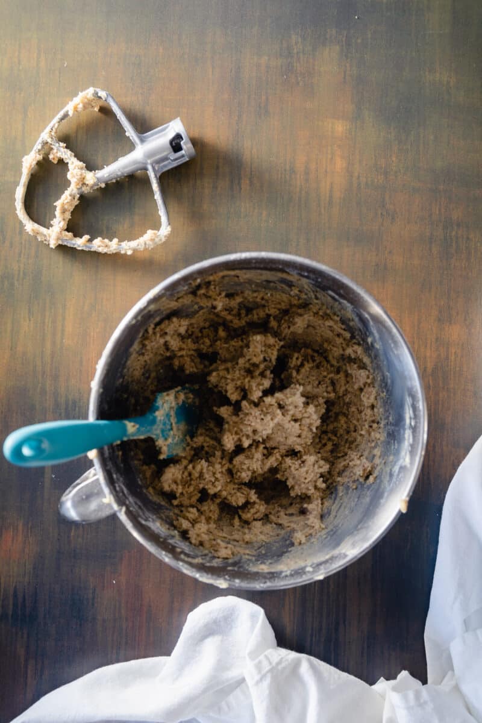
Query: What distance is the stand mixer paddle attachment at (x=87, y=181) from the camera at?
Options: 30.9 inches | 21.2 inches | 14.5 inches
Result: 30.9 inches
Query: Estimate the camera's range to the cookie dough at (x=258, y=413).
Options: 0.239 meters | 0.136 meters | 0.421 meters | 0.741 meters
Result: 0.741 meters
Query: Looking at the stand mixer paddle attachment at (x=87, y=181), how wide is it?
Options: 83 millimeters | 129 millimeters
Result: 129 millimeters
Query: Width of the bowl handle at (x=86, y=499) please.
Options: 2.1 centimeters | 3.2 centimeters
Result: 3.2 centimeters
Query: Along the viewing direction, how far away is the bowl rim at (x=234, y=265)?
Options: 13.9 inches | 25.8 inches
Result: 25.8 inches
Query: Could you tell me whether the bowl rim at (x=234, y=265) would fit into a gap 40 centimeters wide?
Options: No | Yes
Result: Yes
